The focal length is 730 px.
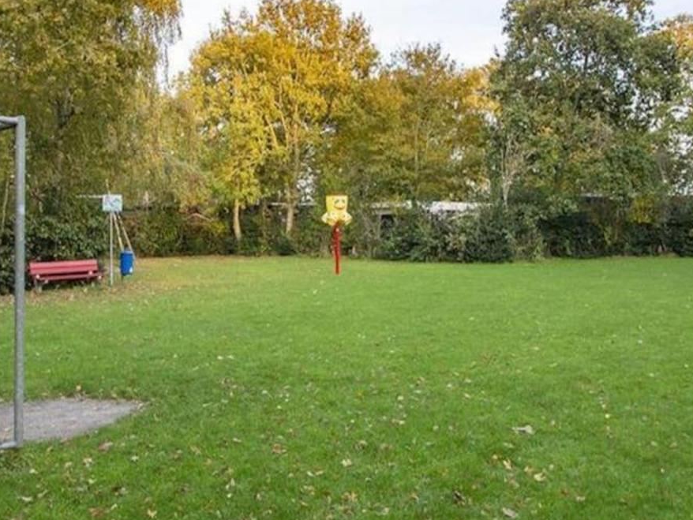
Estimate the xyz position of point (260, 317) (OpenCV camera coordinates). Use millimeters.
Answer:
(-1321, 838, 11129)

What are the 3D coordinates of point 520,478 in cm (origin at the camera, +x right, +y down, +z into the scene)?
(105, 131, 456)

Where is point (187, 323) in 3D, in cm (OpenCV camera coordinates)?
(-232, 89, 1067)

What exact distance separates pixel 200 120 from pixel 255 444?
21652 mm

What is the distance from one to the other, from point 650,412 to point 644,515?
2.03m

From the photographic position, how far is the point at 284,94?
1096 inches

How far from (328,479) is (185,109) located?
57.3 ft

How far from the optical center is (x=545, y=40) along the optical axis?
25.1 meters

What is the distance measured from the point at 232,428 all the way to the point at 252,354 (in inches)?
107

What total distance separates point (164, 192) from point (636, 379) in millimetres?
17875

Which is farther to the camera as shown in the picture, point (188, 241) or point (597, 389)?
point (188, 241)

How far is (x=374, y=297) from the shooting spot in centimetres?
1357

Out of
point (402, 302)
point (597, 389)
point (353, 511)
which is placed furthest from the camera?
point (402, 302)

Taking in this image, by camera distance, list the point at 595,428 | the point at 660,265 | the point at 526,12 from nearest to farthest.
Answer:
the point at 595,428, the point at 660,265, the point at 526,12

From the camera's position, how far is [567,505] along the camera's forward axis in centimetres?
417

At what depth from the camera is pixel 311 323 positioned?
10491mm

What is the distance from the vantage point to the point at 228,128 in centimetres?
2684

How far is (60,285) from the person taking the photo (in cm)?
1637

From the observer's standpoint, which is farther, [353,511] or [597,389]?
[597,389]

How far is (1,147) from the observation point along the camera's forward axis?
14707 millimetres

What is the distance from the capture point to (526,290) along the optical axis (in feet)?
48.0

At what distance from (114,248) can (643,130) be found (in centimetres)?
1773

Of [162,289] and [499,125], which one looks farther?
[499,125]
